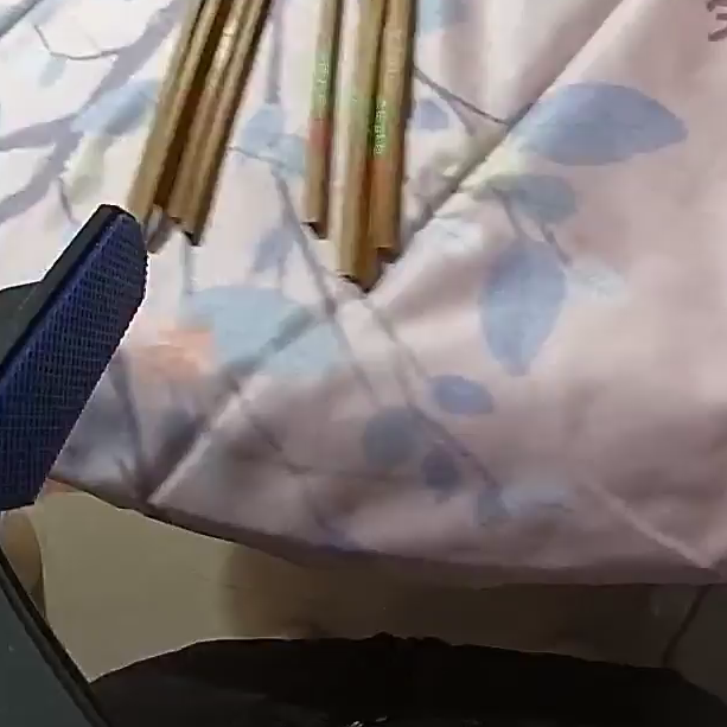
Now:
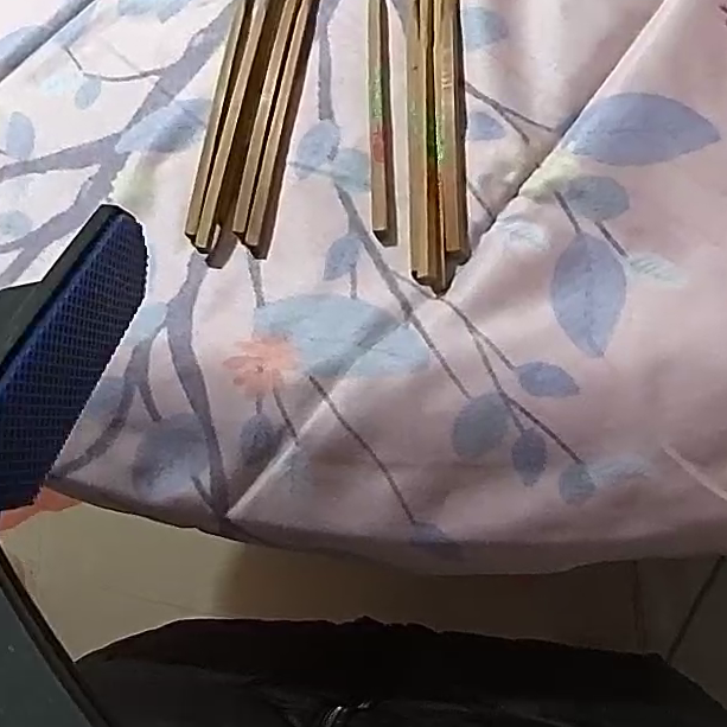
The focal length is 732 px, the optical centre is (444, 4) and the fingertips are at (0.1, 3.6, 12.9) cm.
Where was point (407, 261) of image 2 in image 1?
[336, 256]
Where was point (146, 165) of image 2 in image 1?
[97, 146]
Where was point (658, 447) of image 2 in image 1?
[579, 478]
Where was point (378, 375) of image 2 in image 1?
[291, 374]
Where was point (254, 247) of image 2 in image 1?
[190, 233]
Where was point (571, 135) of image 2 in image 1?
[520, 129]
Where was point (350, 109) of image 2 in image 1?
[296, 94]
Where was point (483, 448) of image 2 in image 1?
[393, 461]
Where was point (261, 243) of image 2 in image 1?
[197, 230]
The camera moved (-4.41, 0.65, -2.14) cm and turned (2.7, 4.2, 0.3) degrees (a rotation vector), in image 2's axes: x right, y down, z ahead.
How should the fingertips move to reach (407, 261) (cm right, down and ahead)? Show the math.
Match in image 1: (336, 256)
Lens distortion: small
Without the rotation = (336, 256) rotated by (-2.7, -4.2, -0.3) degrees = (279, 300)
Shift in x = 279 - 407 = -128 px
Pixels from centre = 279 - 444 = -165 px
Depth = (focal length * move right - pixels from centre * move ahead) / shift = (732 * (-4.41) - (-165) * (-2.14)) / (-128) = (-3228.12 - 353.1) / (-128) = -3581.22 / (-128) = 28.0 cm
Right of the camera ≈ -1.5 cm
Down from the camera ≈ 10.3 cm
From the fingertips = (right, down, depth) - fingertips = (-1.5, 10.3, 28.0) - (0.1, 3.6, 12.9) = (-1.6, 6.7, 15.1) cm
Between the fingers? no
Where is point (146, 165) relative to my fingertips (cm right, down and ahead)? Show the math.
Match in image 1: (97, 146)
Lens distortion: too large to triangulate
Estimated depth ≈ 31.0 cm
Right of the camera ≈ -13.6 cm
Down from the camera ≈ 7.4 cm
From the fingertips = (right, down, depth) - fingertips = (-13.6, 7.4, 31.0) - (0.1, 3.6, 12.9) = (-13.7, 3.8, 18.1) cm
Between the fingers? no
